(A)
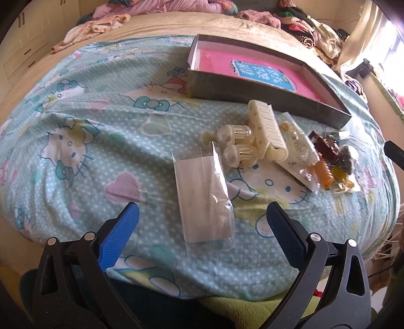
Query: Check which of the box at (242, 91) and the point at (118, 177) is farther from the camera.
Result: The box at (242, 91).
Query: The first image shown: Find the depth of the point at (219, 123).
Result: 16.8 cm.
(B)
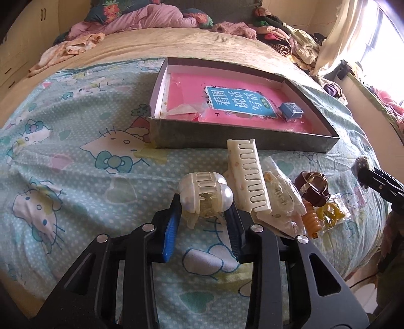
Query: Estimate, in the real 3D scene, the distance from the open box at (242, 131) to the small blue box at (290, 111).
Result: 14.1 cm.
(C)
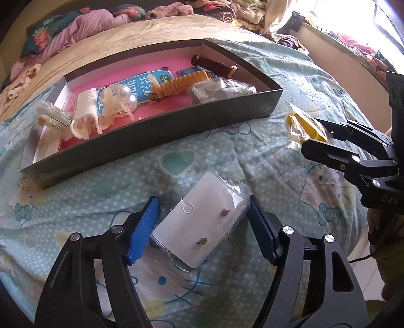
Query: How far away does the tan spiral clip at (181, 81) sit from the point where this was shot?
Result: 15.5 cm.
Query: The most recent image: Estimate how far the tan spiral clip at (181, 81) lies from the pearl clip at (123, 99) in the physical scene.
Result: 6.6 cm.
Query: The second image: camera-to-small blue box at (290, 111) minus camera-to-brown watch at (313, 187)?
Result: 9.6 cm.
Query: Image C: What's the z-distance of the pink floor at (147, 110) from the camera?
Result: 16.2 cm.
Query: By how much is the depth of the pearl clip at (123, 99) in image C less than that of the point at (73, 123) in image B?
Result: 4.1 cm.
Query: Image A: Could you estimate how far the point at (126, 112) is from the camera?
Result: 15.3 cm.
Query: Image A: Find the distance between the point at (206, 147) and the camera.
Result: 15.2 cm.
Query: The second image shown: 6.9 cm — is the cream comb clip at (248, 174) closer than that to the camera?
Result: No.
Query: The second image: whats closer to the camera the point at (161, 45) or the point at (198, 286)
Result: The point at (198, 286).
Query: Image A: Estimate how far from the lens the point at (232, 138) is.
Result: 13.6 cm.
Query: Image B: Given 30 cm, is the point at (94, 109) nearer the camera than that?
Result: Yes.
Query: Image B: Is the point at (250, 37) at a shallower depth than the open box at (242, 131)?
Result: No.
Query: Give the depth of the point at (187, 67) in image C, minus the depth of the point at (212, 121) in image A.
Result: 6.2 cm.
